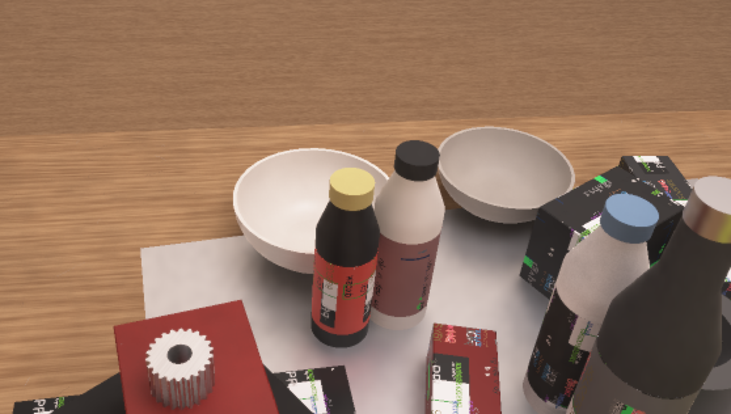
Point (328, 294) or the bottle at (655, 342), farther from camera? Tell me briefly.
The more distant is point (328, 294).
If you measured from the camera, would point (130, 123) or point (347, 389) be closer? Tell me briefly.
Looks like point (347, 389).
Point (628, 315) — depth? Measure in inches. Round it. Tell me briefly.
Looks like 16 inches.
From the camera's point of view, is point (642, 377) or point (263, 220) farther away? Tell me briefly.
Point (263, 220), I'd say.
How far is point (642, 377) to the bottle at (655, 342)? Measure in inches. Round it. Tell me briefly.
I get 1 inch.
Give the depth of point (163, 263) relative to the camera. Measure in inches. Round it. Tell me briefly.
That's 24 inches.
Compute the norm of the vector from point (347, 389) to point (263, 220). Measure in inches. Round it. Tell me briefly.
Roughly 7 inches.
